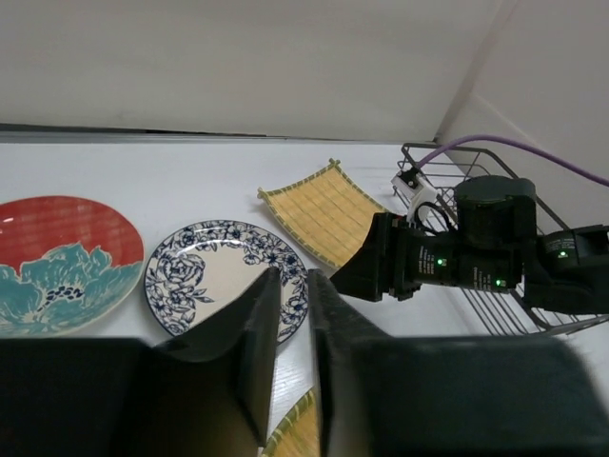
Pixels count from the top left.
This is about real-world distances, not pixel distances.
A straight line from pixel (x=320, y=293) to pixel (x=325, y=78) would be 75 centimetres long.
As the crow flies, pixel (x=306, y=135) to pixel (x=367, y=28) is 25 centimetres.
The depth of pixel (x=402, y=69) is 84 centimetres.
